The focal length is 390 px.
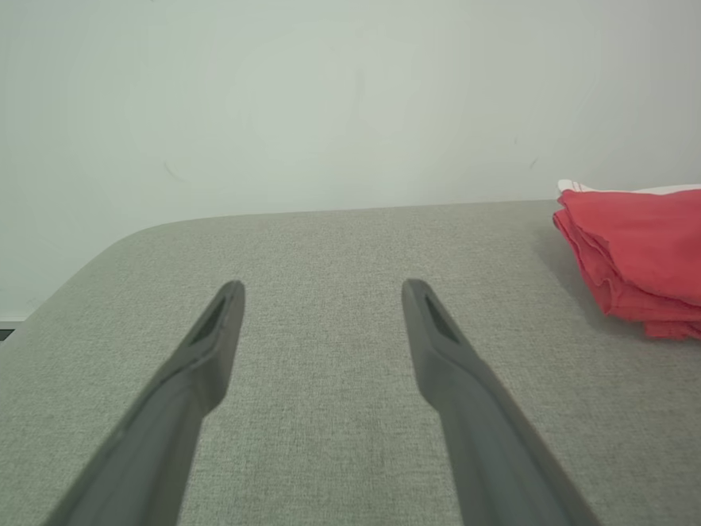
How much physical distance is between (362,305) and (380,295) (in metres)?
0.019

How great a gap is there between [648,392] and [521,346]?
7.0 centimetres

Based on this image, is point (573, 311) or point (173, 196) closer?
point (573, 311)

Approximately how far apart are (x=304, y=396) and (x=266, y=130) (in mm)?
490

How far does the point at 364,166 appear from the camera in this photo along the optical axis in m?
0.645

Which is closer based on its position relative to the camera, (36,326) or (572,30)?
(36,326)

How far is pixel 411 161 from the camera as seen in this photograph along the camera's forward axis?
0.643 m

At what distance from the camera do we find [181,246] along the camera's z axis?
0.424 meters

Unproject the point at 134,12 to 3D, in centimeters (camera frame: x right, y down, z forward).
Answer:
(-30.7, -35.9, 53.2)

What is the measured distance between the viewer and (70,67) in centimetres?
56.0

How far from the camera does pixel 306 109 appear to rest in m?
0.601

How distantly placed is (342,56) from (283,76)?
9.1 cm

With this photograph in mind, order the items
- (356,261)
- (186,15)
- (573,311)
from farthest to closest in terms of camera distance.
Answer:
(186,15)
(356,261)
(573,311)

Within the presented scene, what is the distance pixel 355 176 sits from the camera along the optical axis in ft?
2.140

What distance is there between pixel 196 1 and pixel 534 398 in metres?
0.626

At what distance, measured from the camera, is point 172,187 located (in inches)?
25.65

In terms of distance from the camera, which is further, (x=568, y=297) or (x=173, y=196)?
(x=173, y=196)

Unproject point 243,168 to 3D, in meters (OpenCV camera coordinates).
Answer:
(-0.178, -0.157, 0.639)

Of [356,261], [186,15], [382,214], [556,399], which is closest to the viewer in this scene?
[556,399]

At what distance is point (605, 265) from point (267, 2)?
531 mm

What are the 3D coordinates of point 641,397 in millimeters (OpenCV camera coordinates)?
(165, 77, 224)

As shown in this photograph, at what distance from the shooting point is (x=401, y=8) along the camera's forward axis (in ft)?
1.783

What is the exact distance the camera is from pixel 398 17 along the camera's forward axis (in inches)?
21.56
